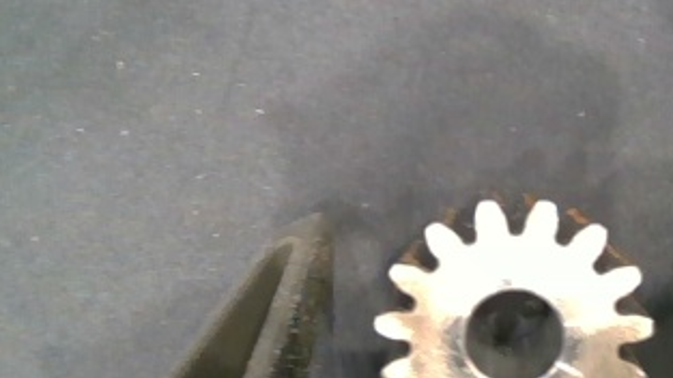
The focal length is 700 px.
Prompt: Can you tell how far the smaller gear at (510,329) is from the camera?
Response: ~4.3 inches

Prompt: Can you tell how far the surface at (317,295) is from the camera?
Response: ~4.4 inches

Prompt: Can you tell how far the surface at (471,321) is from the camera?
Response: ~4.1 inches

